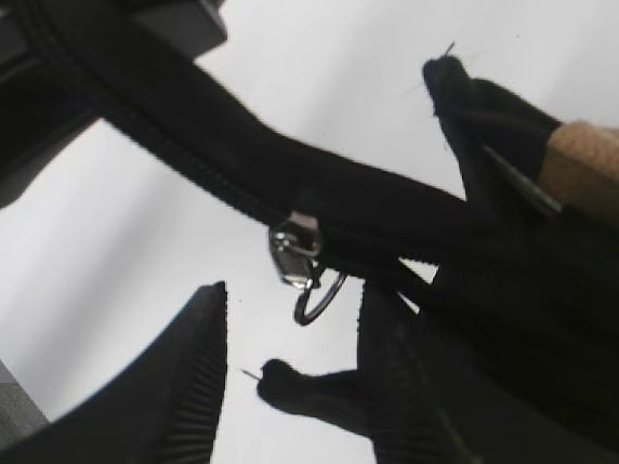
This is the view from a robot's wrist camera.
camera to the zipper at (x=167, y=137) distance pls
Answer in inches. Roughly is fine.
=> 3 in
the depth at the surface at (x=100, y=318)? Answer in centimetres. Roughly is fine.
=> 41 cm
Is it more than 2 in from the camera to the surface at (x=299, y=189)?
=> yes
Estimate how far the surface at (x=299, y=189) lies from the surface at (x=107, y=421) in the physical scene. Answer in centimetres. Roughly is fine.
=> 5 cm
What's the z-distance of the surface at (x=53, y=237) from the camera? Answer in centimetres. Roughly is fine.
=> 45 cm
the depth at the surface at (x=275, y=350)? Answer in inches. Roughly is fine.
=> 13 in
